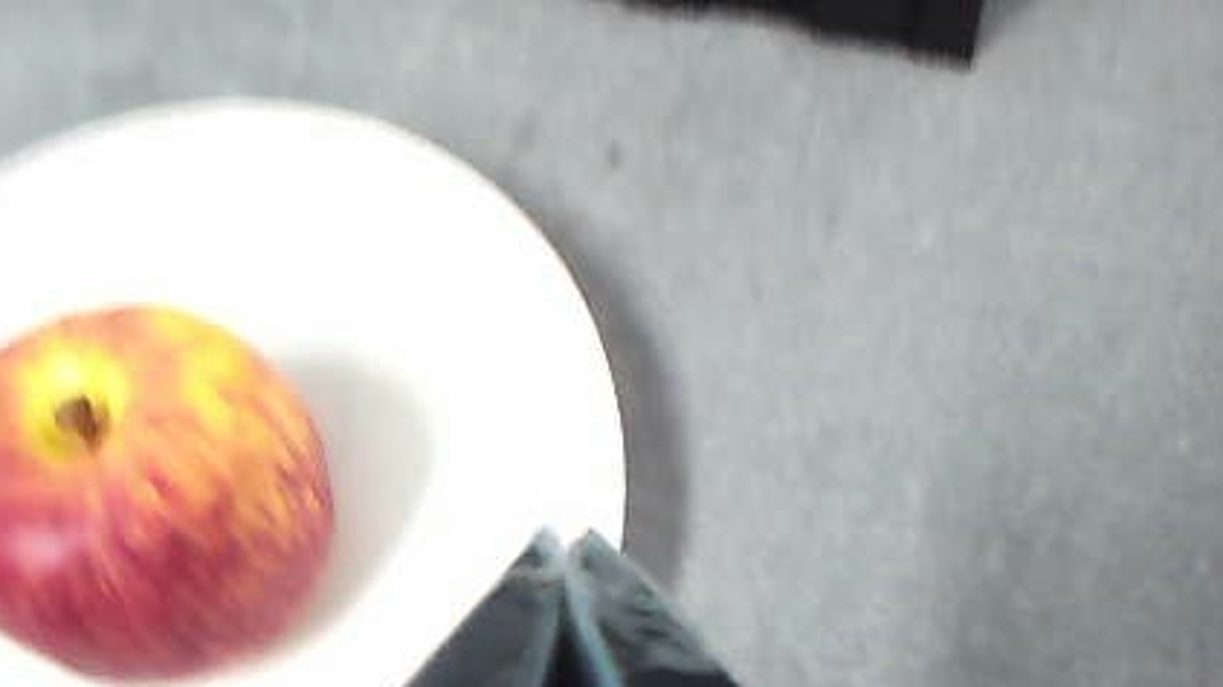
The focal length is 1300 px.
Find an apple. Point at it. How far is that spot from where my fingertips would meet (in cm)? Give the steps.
Where the fingertips would meet: pixel (563, 573), depth ≈ 13.4 cm
Apple: pixel (126, 511), depth ≈ 22.9 cm
Forward = object depth - fingertip depth = 22.9 - 13.4 = 9.5 cm
Right of the fingertips ≈ -7.7 cm
Down from the fingertips ≈ 0.7 cm
Total distance = sqrt(forward^2 + right^2 + down^2) = sqrt(9.5^2 + (-7.7)^2 + 0.7^2) = 12.2 cm
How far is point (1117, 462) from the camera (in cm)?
27.5
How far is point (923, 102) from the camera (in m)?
0.326
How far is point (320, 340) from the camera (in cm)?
31.2
